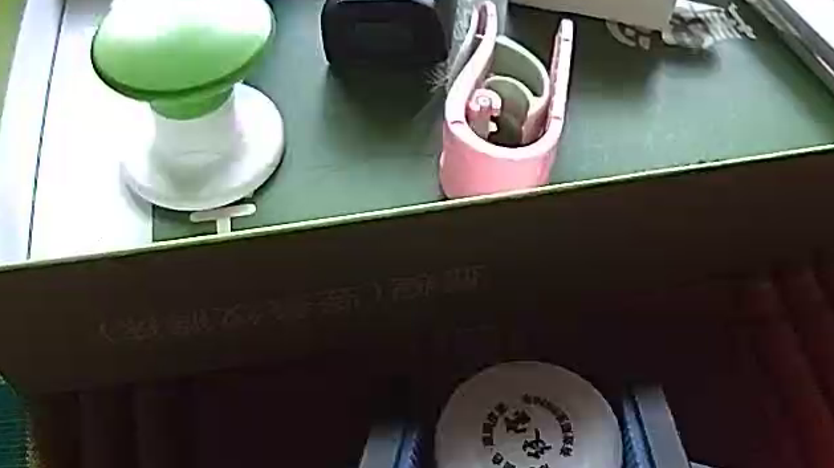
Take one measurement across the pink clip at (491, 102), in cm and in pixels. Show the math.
True size: about 2.2 cm
Edges: (446, 97), (564, 112)
Size in the image = sqrt((564 - 446)^2 + (112 - 97)^2) = 119 px
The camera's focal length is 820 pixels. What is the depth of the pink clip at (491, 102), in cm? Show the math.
Depth = focal length * true size / size in the image = 820 * 2.2 / 119 = 15.2 cm
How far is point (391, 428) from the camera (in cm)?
10.9
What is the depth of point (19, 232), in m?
0.131
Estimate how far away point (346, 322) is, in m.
0.126
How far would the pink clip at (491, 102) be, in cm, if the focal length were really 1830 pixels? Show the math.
Depth = focal length * true size / size in the image = 1830 * 2.2 / 119 = 33.8 cm
